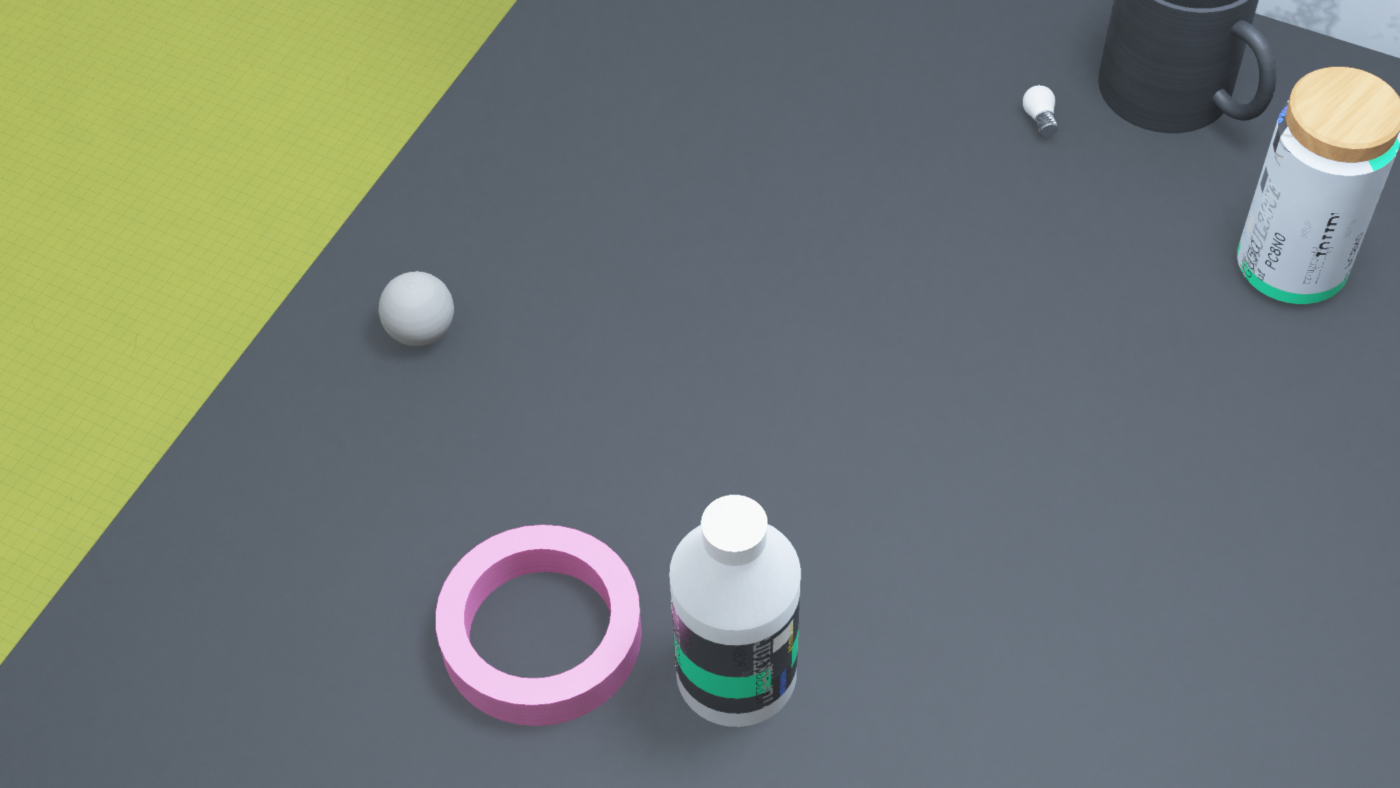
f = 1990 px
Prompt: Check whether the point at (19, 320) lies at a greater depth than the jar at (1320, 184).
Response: Yes

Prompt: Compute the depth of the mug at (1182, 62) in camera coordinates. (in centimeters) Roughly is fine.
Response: 119 cm

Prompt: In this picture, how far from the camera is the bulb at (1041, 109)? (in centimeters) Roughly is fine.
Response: 123 cm

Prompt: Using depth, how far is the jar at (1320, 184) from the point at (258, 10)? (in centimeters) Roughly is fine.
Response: 152 cm

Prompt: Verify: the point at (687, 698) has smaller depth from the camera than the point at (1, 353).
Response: Yes

